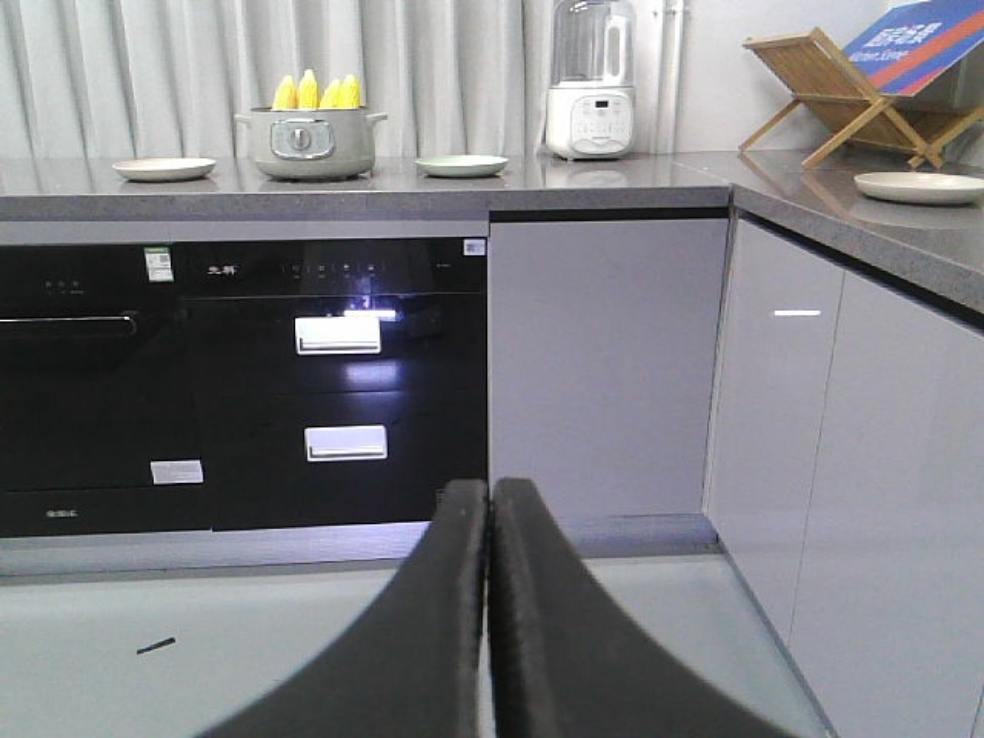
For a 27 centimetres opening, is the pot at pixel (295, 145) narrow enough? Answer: yes
